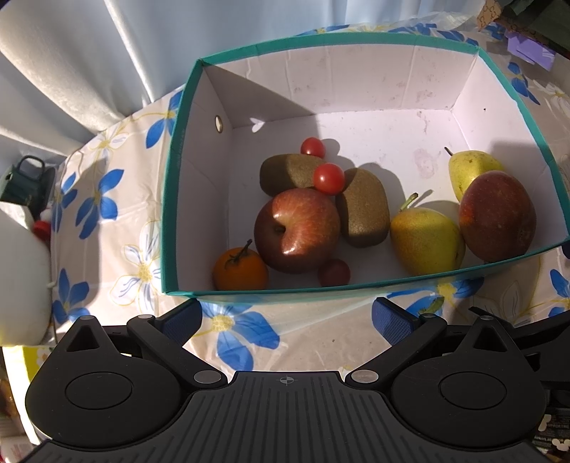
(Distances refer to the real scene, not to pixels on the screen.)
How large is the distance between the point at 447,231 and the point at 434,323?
0.114m

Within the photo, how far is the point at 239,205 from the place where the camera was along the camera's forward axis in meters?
0.260

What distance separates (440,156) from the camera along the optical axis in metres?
0.246

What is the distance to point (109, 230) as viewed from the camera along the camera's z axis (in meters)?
0.280

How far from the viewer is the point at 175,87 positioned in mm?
338

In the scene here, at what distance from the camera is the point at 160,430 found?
0.122 ft

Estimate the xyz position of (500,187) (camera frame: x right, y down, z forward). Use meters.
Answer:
(0.145, -0.032, 0.134)

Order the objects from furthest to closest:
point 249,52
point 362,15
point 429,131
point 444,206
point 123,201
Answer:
point 362,15
point 123,201
point 429,131
point 444,206
point 249,52

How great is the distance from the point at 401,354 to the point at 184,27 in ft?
1.309

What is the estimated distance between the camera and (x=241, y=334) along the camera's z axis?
8.78 inches

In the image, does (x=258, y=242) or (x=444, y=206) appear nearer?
(x=258, y=242)

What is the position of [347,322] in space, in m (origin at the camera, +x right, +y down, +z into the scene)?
(0.053, 0.074, 0.214)

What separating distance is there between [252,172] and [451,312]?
239mm

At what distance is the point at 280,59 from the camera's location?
0.672 ft

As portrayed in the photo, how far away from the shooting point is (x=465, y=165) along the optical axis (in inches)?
7.58

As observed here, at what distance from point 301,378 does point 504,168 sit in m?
0.268

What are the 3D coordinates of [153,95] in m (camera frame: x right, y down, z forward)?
(-0.199, -0.212, 0.328)

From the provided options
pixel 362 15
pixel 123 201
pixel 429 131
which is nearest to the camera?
pixel 429 131

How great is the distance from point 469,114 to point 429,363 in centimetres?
29.7

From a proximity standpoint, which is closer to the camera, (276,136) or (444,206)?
(444,206)

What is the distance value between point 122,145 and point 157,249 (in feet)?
0.641

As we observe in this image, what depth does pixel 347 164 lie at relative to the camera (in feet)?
0.842
